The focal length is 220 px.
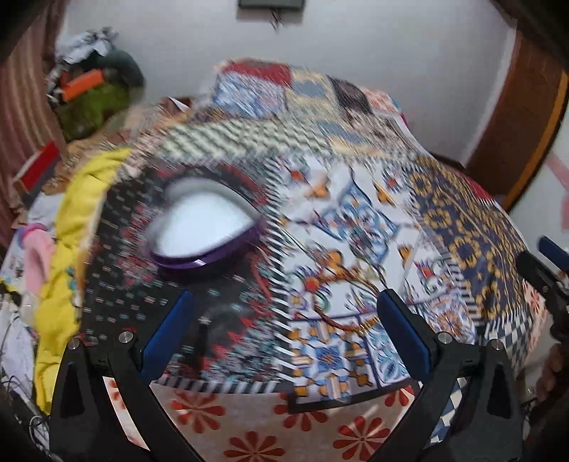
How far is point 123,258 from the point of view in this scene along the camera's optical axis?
0.20 meters

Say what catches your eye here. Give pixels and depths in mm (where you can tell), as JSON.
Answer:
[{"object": "yellow blanket", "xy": [71, 231]}, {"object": "purple heart-shaped box", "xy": [199, 245], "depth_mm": 167}]

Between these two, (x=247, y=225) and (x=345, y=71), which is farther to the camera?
(x=345, y=71)

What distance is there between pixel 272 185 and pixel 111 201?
22.0cm

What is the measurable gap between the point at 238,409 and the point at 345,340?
0.10 meters

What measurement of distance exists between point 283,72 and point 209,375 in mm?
844

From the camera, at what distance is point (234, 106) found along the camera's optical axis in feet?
1.59

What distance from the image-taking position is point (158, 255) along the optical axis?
14.5cm

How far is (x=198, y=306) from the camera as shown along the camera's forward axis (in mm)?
152

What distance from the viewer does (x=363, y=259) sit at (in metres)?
0.21

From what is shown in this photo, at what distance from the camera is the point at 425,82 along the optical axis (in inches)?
45.35

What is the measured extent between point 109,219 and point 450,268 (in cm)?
41.6

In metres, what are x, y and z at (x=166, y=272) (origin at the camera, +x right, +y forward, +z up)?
(-0.101, 0.164, -0.037)

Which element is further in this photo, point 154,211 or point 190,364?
point 154,211

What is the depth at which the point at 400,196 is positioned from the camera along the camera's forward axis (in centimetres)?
27.5

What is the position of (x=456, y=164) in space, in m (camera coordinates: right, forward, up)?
(1.845, 1.744, 0.704)

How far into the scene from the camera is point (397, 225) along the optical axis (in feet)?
0.82

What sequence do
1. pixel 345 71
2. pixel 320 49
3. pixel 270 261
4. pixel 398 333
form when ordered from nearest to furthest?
pixel 398 333, pixel 270 261, pixel 320 49, pixel 345 71
